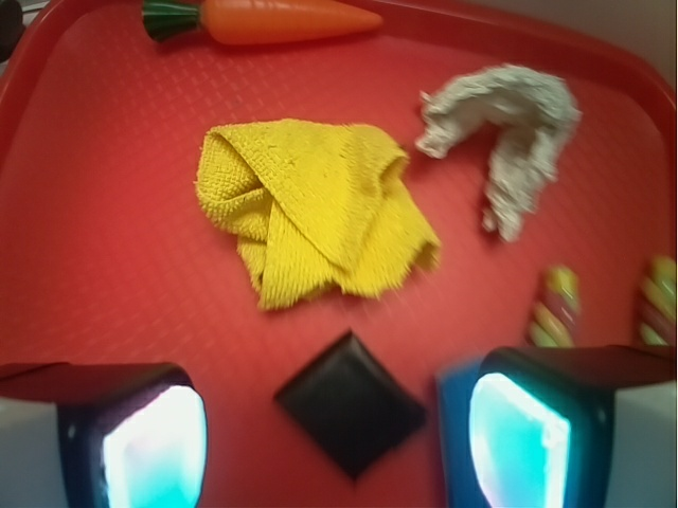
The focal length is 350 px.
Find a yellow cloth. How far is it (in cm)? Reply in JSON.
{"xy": [323, 216], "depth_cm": 14.5}
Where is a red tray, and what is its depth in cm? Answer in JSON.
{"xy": [119, 274], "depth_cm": 17.6}
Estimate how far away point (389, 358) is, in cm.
16.7
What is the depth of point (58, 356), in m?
0.168
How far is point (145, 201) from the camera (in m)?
0.183
